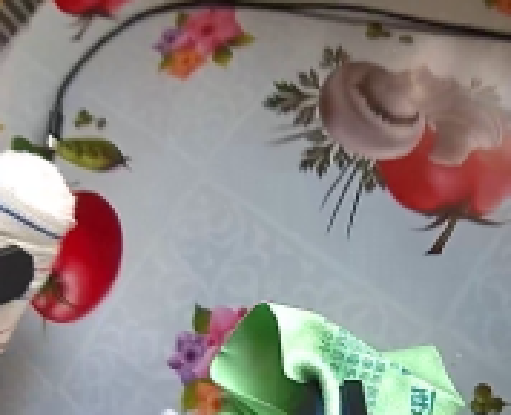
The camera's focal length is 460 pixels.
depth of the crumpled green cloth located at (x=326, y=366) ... 0.11 metres
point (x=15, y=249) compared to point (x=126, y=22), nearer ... point (x=15, y=249)
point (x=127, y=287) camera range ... 0.20 metres
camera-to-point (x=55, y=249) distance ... 0.16 metres
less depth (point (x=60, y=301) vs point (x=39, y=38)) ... point (x=60, y=301)
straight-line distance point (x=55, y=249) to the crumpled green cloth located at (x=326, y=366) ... 0.11 metres
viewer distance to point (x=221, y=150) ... 0.22 metres
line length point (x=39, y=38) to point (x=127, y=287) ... 0.18 metres
